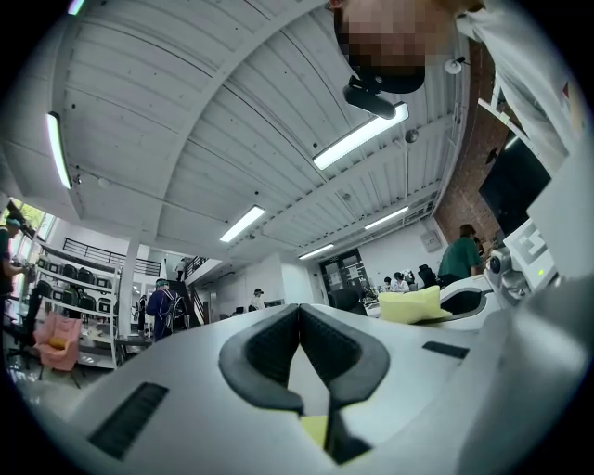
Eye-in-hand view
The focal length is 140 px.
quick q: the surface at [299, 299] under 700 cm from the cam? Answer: Yes.
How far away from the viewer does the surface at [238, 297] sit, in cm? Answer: 449.6 cm.
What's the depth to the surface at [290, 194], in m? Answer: 2.335 m.
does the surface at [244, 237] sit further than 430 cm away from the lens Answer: No.
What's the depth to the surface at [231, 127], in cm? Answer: 119.8 cm.
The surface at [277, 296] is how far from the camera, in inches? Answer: 149.7 in.
